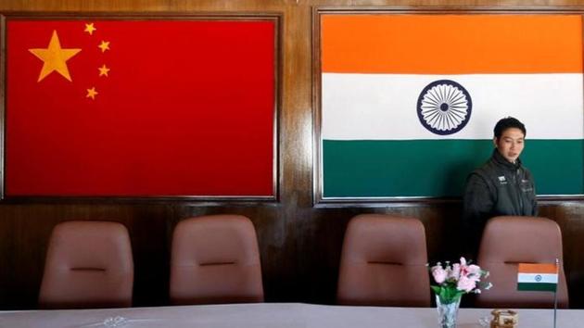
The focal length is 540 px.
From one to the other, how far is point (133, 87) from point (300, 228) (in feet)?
4.68

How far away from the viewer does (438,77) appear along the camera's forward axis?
11.7ft

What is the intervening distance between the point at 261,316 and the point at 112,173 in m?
1.85

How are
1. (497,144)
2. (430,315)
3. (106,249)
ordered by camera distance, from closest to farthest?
(430,315), (106,249), (497,144)

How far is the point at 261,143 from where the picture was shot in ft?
11.6

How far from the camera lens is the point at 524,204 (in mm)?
3139

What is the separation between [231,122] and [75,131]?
1.01 meters

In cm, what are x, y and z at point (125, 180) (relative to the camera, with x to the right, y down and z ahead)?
(-108, 11, 353)

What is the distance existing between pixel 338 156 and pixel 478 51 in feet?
3.76

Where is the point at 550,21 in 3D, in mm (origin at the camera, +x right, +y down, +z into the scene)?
(1696, -935, 3566)

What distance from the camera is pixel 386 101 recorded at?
3.55 metres

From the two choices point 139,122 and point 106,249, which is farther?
point 139,122

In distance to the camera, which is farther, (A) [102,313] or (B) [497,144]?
(B) [497,144]

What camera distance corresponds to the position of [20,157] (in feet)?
11.6

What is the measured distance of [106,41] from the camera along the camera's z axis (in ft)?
11.6

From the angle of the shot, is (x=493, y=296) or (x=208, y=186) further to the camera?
(x=208, y=186)

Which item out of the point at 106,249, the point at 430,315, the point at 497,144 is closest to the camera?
the point at 430,315

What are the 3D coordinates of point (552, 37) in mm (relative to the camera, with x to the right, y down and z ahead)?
(1715, -831, 3566)

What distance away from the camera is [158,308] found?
2.21 m

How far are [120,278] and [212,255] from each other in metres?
0.43

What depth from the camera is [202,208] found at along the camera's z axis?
3.54 m

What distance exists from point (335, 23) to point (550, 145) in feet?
5.36

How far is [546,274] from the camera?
1814mm
